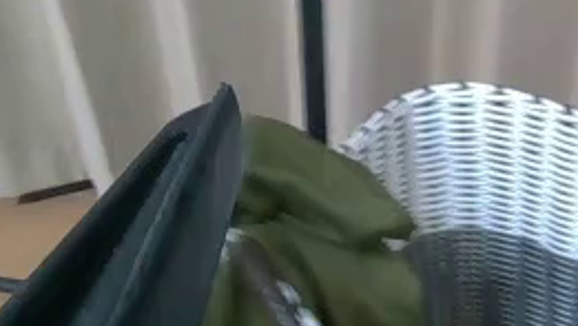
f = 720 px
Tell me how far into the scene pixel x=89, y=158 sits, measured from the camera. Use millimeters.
1069mm
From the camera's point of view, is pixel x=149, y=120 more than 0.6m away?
yes
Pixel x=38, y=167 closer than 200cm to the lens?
yes
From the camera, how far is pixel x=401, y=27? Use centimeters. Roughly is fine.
85cm
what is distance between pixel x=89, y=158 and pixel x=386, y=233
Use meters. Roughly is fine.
0.73m
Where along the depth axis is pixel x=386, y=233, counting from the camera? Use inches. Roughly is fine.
16in
